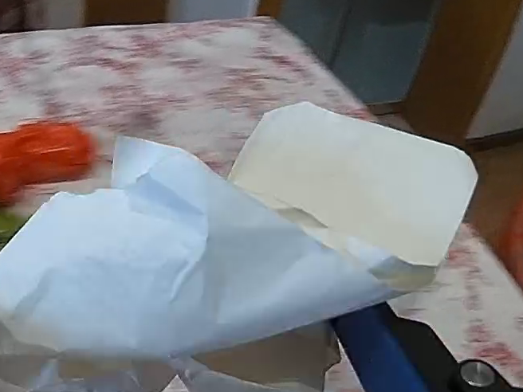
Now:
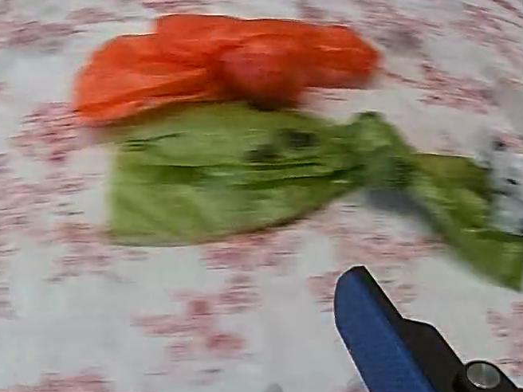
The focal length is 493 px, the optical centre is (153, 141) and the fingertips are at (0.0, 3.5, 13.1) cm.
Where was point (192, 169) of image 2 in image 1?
out of view
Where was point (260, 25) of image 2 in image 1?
out of view
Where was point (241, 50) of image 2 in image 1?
out of view
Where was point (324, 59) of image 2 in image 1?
[36, 161]
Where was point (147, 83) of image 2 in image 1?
out of view
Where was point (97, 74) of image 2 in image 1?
out of view
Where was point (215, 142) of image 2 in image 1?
out of view
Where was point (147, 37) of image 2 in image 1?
out of view
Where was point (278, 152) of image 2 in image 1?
out of view
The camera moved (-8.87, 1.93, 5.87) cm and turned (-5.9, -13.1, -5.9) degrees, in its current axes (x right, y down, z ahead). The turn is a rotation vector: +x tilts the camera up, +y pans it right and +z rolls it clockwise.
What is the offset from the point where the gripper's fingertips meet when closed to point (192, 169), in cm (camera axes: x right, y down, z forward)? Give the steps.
Match in image 1: out of view, so can't triangulate
Depth by eye ~ 19.2 cm
Right of the camera = (x - centre x) * depth / focal length = (192 - 153) * 19.2 / 493 = 1.5 cm
Down from the camera = (y - centre y) * depth / focal length = (169 - 141) * 19.2 / 493 = 1.1 cm
Offset = (right, down, depth) - fingertips = (1.5, 1.1, 19.2) - (0.0, 3.5, 13.1) = (1.5, -2.4, 6.1) cm
Between the fingers? no
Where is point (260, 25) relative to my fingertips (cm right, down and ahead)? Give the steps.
Match in image 1: out of view, so can't triangulate
Depth by eye ~ 22.0 cm
Right of the camera ~ 4.9 cm
Down from the camera ~ -5.4 cm
Offset = (right, down, depth) - fingertips = (4.9, -5.4, 22.0) - (0.0, 3.5, 13.1) = (4.9, -8.9, 8.9) cm
Between the fingers? no
